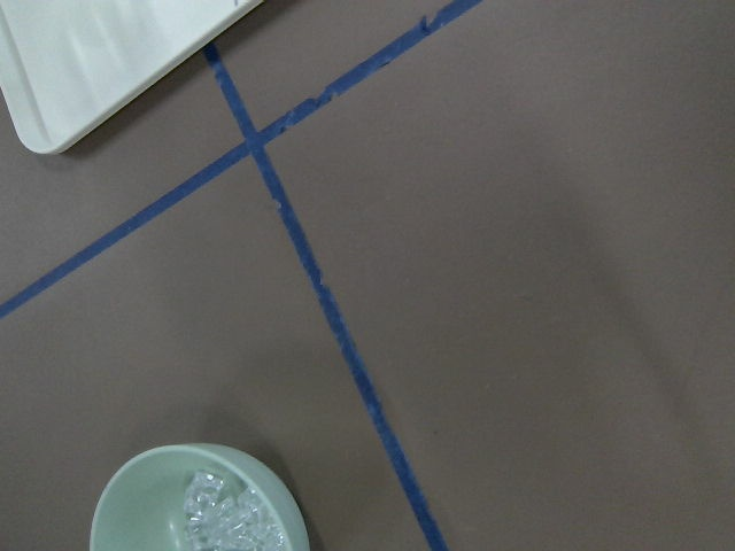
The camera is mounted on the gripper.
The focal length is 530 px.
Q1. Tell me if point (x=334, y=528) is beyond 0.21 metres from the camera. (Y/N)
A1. Y

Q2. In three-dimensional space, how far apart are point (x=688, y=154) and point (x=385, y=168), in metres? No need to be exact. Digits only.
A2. 0.15

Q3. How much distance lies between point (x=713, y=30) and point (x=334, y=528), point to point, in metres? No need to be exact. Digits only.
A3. 0.32

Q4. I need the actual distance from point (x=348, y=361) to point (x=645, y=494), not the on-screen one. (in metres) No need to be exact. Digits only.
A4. 0.16

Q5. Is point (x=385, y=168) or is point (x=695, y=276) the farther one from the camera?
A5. point (x=385, y=168)

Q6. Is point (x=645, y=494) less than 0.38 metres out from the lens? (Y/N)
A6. Y

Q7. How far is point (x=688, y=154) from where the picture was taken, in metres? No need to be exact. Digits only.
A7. 0.25

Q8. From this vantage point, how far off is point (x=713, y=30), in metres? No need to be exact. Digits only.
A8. 0.24

